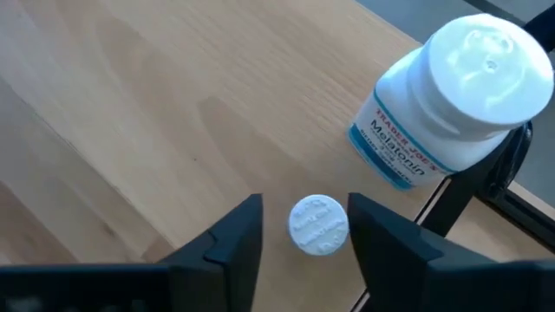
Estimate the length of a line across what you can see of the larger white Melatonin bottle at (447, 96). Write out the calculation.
Actual span ≈ 4.8 cm
Edge pixels: (411, 51), (491, 151)
Span in the image = √((491 − 411)² + (151 − 51)²) = 128 px
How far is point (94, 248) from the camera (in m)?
0.296
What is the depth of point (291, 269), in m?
0.151
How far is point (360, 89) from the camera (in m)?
0.179
